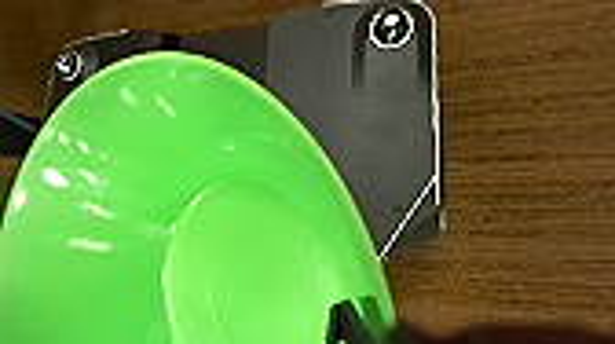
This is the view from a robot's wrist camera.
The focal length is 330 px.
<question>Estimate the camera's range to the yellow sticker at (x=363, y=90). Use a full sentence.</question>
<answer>There isn't a yellow sticker in this view.</answer>
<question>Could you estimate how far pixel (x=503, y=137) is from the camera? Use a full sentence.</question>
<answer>Measured from the camera, pixel (x=503, y=137) is 62.4 cm away.</answer>
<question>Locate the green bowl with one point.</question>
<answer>(x=184, y=210)</answer>
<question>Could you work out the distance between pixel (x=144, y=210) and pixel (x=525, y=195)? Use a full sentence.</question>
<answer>The distance of pixel (x=144, y=210) from pixel (x=525, y=195) is about 65.6 cm.</answer>
